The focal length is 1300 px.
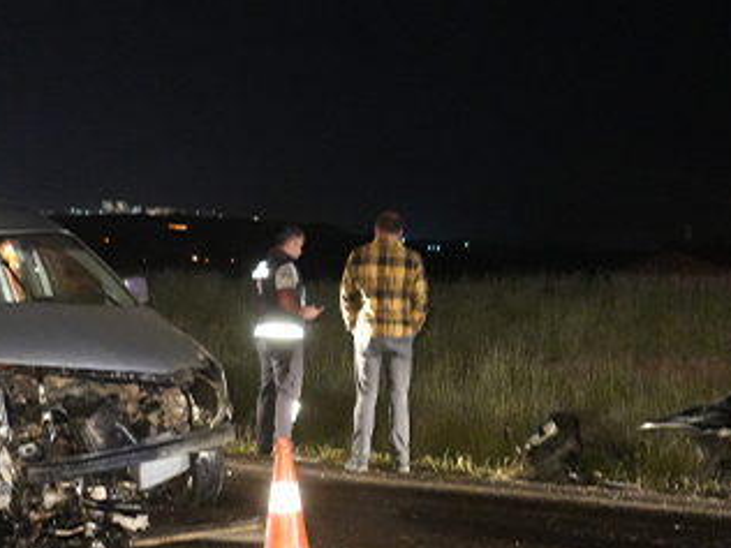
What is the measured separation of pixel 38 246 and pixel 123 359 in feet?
6.33

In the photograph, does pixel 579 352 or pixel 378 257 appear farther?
pixel 579 352

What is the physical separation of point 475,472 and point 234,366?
798 centimetres

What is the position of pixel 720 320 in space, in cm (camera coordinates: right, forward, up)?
(629, 2290, -82)

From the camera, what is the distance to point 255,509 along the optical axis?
314 inches

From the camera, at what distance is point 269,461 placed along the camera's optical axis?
10313mm

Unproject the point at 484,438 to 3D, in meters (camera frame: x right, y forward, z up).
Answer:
(1.10, 11.98, -1.52)

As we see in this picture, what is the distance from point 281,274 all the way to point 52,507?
13.1 ft

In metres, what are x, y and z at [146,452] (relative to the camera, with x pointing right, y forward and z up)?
(-1.21, 7.17, -0.99)

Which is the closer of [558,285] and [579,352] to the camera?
[579,352]

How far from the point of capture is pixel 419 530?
24.7 feet

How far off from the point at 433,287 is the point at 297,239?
70.0 feet

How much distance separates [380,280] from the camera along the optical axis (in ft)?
33.3

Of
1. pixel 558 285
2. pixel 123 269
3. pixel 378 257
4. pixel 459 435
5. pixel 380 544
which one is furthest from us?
pixel 123 269

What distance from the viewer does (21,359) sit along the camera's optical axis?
6.97 metres

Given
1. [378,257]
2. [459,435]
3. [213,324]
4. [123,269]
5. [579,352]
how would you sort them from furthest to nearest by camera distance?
[123,269], [213,324], [579,352], [459,435], [378,257]

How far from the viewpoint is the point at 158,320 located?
8298 millimetres

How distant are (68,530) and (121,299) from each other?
215 cm

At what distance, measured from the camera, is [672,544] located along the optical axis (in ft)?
23.4

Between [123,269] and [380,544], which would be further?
[123,269]

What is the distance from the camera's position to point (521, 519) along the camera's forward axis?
791 cm

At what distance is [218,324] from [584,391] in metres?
11.8

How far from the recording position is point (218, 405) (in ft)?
25.6
